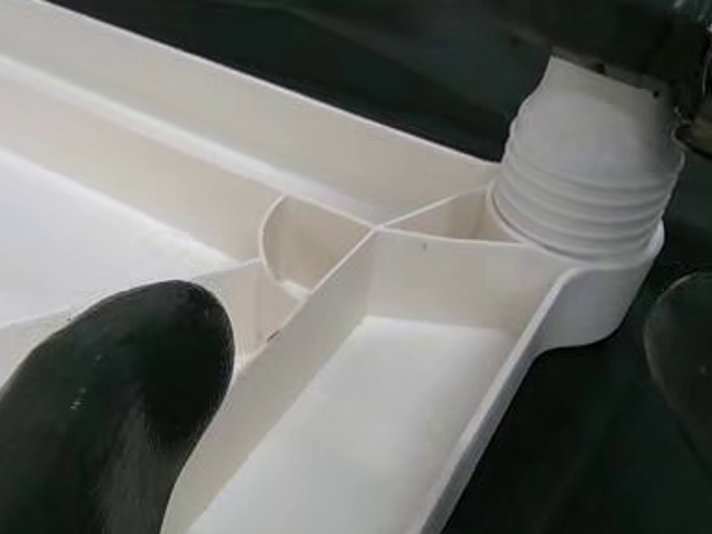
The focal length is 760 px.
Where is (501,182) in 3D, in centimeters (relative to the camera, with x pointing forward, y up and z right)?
(23.2, 2.6, 4.5)

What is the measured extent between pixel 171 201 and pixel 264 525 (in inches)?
4.81

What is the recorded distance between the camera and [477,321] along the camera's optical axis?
23.5cm

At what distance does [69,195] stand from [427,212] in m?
0.132

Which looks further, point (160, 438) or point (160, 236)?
point (160, 236)

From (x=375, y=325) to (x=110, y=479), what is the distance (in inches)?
6.75

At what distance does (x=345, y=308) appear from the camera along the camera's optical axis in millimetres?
224

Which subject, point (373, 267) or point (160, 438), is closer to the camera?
point (160, 438)

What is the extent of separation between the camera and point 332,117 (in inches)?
10.38

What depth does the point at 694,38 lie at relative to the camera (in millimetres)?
157

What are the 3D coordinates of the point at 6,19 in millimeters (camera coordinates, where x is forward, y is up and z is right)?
(318, 104, -147)

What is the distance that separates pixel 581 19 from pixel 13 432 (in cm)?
14.9

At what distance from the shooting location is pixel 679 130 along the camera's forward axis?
0.581ft

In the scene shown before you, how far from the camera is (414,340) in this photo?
0.765 ft

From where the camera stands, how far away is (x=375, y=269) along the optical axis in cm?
23.0

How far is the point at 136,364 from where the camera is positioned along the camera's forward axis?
7.7cm

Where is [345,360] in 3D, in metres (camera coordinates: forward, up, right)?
(0.226, -0.028, -0.003)

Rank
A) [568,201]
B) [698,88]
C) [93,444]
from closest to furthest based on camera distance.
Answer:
[93,444], [698,88], [568,201]

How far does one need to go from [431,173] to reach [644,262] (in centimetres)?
7.4

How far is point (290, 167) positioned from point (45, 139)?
3.61 inches

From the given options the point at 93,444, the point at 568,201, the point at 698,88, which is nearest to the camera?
the point at 93,444

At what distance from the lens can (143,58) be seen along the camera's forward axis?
29.0 cm

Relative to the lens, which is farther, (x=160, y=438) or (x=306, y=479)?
(x=306, y=479)
